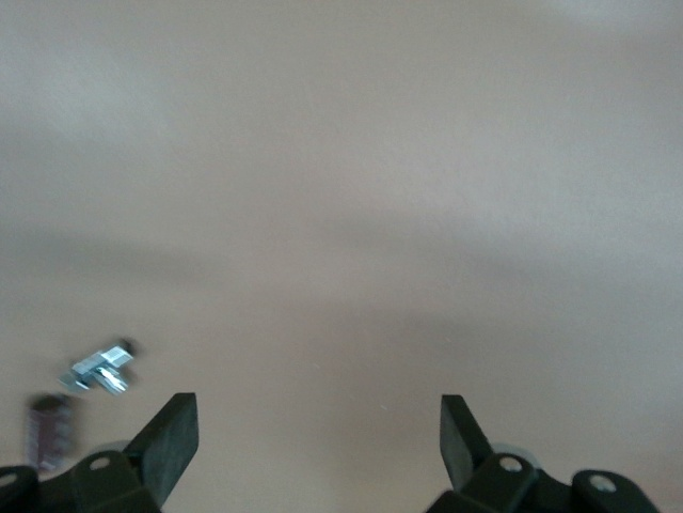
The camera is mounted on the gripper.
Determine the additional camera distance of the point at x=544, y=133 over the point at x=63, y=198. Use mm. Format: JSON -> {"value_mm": 52}
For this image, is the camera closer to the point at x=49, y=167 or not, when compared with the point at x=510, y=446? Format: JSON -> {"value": true}
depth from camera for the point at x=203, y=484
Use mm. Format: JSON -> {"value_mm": 411}
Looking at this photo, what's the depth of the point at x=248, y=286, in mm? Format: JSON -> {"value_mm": 375}
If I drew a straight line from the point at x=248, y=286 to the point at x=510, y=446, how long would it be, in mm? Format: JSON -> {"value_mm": 341}
